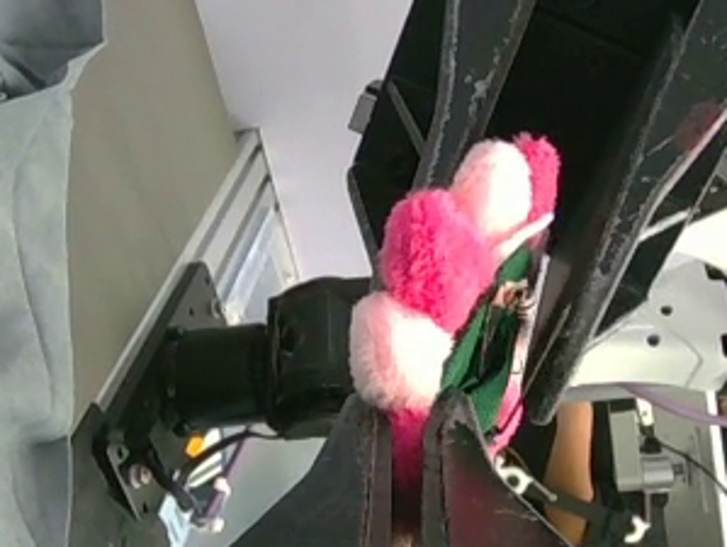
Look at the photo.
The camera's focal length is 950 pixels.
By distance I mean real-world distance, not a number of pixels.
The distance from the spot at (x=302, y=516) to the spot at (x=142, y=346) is 19.7 in.
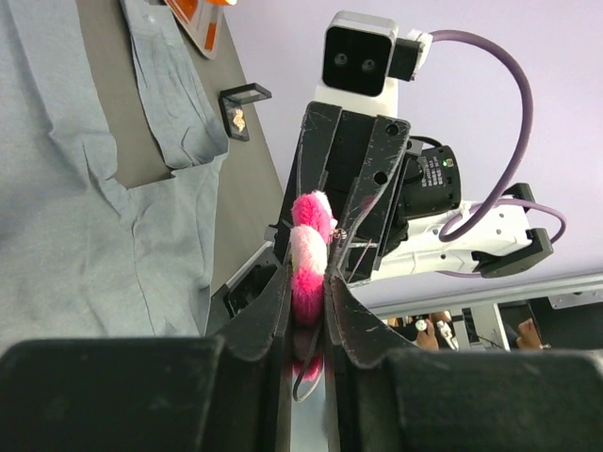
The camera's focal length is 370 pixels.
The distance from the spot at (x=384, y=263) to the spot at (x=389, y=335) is 17.7 in.
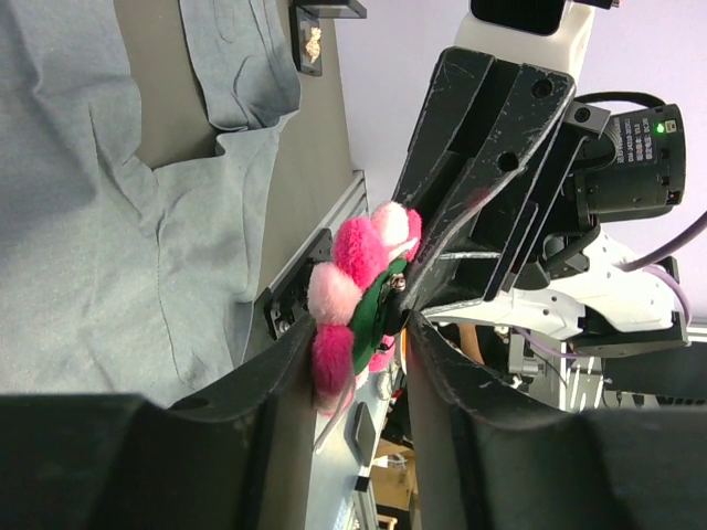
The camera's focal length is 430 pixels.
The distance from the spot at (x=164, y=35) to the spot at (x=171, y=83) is 1.3 in.
